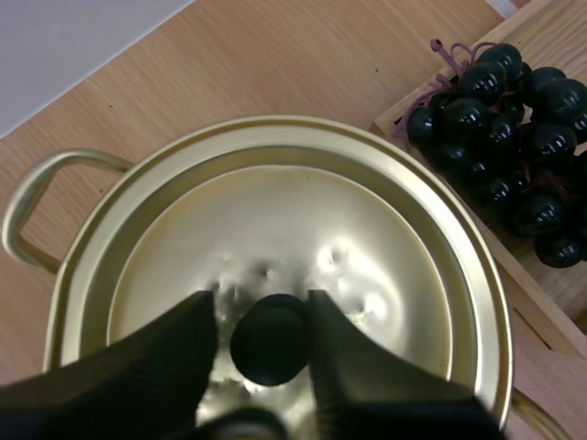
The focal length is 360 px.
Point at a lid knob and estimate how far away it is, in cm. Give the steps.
Position in the image: (269, 339)
Opposite edges: (269, 295), (269, 386)
Size in the image = 386 − 295 = 91 px
True size ≈ 2.8 cm
Distance = focal length × true size / size in the image = 360 × 2.8 / 91 = 11.1 cm
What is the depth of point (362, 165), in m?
0.143
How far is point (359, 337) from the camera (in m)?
0.087
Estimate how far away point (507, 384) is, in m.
0.126
